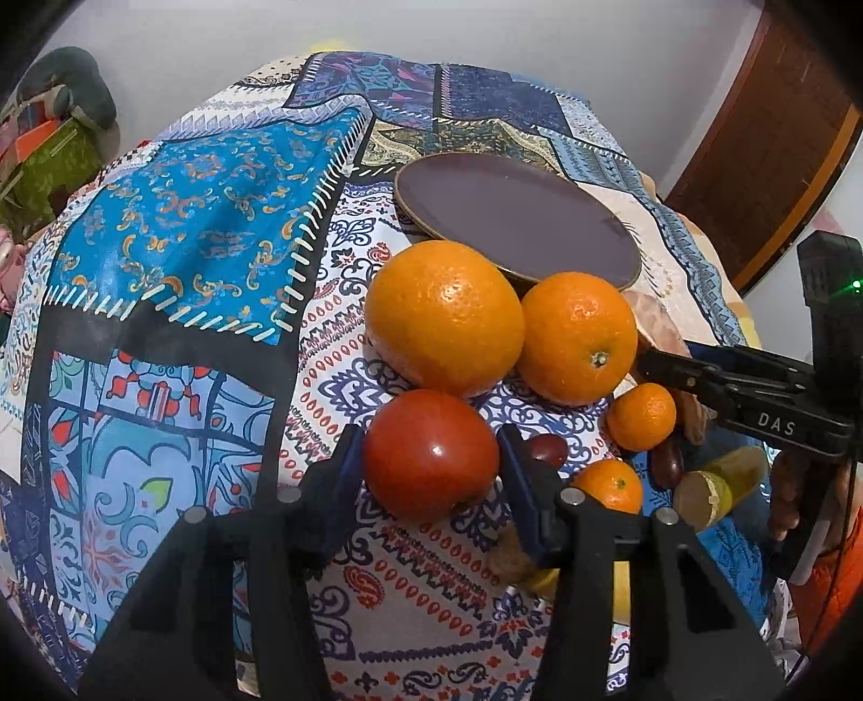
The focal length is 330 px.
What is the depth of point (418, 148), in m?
0.282
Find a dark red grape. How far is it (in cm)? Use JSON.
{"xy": [548, 451], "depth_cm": 12.7}
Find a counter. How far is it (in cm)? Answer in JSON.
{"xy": [178, 227], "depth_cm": 15.0}
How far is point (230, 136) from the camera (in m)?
0.222
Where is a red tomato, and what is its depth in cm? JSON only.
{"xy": [430, 456], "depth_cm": 9.3}
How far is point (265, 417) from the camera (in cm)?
12.2
